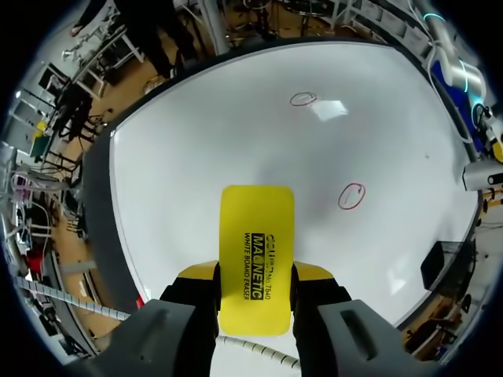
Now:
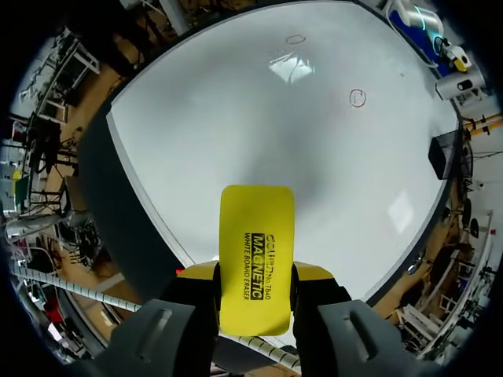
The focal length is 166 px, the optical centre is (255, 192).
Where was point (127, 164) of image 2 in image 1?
[115, 201]
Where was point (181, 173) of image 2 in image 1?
[149, 233]
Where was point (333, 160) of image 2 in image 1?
hidden
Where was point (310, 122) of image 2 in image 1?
hidden
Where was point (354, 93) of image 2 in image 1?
[350, 189]
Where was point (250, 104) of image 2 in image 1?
[217, 188]
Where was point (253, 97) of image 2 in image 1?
[223, 180]
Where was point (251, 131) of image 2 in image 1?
[210, 220]
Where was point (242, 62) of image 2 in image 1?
[228, 127]
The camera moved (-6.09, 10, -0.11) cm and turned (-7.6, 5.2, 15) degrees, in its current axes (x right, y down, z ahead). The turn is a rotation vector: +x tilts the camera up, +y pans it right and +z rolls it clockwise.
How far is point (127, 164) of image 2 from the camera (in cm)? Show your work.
Match in image 1: (115, 201)
Lens distortion: too large to triangulate
Depth: about 20.2 cm
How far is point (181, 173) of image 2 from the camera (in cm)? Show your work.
Match in image 1: (149, 233)
Lens distortion: too large to triangulate
Depth: about 19.9 cm
